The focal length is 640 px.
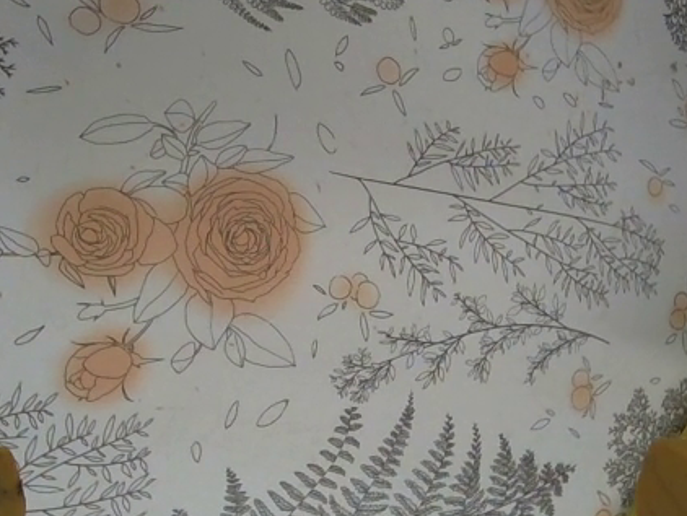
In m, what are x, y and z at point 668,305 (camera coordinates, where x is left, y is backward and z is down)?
(-0.139, -0.280, 0.020)

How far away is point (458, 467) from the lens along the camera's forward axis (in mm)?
239

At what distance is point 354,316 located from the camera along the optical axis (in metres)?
0.219

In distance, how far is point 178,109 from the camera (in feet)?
0.628

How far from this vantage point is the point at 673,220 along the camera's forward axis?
0.280 meters

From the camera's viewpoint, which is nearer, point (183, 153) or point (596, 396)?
point (183, 153)

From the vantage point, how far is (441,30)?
0.229m

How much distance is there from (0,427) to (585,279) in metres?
0.214

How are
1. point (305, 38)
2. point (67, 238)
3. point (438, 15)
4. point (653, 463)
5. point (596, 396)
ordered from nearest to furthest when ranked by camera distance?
point (653, 463), point (67, 238), point (305, 38), point (438, 15), point (596, 396)

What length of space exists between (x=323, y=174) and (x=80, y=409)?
0.104 metres

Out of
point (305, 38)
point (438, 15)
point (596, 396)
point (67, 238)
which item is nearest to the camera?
point (67, 238)

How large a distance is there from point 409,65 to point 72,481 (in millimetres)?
171

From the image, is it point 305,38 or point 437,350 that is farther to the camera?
point 437,350

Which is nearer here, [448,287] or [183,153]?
[183,153]

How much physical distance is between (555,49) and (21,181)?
7.79 inches

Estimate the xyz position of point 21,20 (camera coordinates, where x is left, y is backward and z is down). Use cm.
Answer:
(9.0, -17.2, -6.6)

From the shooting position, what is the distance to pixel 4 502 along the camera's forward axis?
90mm

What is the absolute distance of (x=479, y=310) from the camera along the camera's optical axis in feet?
0.787

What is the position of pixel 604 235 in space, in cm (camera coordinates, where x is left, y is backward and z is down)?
(-10.6, -26.4, -0.9)

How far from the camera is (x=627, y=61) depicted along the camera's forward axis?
26.6 cm

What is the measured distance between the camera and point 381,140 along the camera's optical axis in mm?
220

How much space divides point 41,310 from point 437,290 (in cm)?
13.1

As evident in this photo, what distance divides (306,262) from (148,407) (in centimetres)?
6.6
